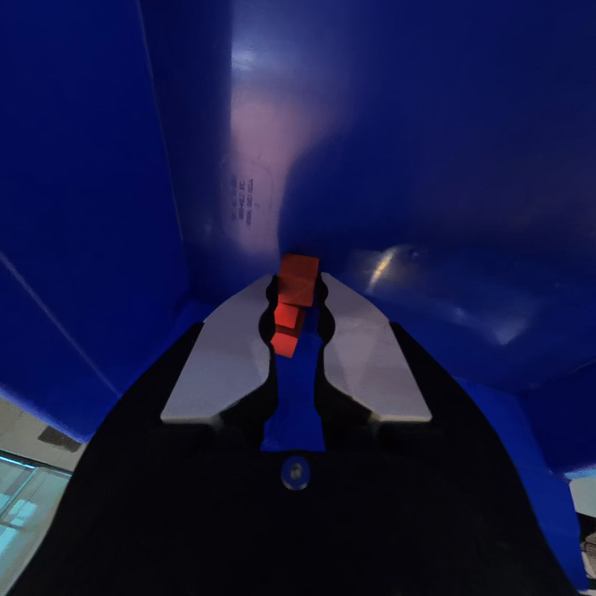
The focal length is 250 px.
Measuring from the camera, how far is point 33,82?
6.6cm

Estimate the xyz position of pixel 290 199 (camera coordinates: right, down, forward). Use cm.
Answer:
(-0.4, -4.8, 12.3)

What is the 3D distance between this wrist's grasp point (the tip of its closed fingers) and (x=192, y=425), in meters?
0.095

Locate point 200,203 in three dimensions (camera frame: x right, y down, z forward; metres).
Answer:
(-0.052, -0.051, 0.134)

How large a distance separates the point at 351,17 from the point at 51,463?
5.764 metres

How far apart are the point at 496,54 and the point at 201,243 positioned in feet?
0.485

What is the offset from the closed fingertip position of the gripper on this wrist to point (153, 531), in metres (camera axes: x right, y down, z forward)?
(-0.024, 0.049, -0.101)

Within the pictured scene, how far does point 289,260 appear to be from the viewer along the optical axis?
135 mm

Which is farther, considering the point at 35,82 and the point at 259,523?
the point at 35,82

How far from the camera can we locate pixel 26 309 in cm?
8.4

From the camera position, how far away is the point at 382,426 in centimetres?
6.2

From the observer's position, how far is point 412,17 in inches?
2.96

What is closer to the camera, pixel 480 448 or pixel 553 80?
pixel 480 448

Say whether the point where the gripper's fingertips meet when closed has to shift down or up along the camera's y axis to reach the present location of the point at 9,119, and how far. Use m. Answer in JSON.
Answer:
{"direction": "up", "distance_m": 0.035}

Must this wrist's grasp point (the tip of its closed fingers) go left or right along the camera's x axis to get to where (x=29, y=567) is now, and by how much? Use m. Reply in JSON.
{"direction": "left", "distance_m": 0.044}

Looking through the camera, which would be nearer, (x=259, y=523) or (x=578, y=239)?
(x=259, y=523)

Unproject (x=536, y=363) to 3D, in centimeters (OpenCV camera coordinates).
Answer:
(15.6, 4.3, 16.3)

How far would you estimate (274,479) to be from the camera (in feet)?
0.157

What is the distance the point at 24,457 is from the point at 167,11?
601.8cm

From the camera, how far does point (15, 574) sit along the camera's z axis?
2.938m

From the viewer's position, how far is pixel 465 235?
0.116 m

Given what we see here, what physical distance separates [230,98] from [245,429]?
0.120 meters

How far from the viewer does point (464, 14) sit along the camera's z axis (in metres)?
0.073

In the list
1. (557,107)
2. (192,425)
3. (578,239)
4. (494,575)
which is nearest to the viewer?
(494,575)

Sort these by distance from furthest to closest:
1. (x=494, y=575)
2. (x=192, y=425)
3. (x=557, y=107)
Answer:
(x=557, y=107), (x=192, y=425), (x=494, y=575)

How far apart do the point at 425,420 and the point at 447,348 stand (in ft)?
0.431

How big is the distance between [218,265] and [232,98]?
0.295ft
